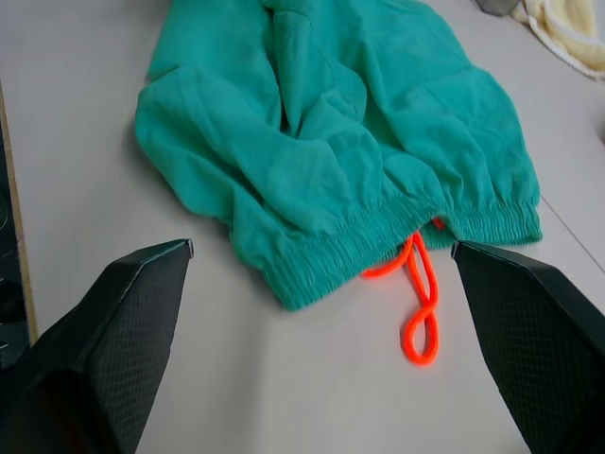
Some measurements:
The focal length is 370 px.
Query: Estimate depth: the spot at (384, 117). Use mm. Return JSON.
Result: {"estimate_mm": 268}
Query: Checking: how far is the shorts at (359, 123) from my camera right now, in mm? Return JSON.
Result: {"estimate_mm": 232}
Query: Can you estimate how far the shorts at (359, 123) is from the spot at (560, 202), in mm? Return JSON.
Result: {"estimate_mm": 220}
Query: What distance separates the spot at (521, 424) from the camera, in mm? Return JSON.
Result: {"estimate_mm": 71}
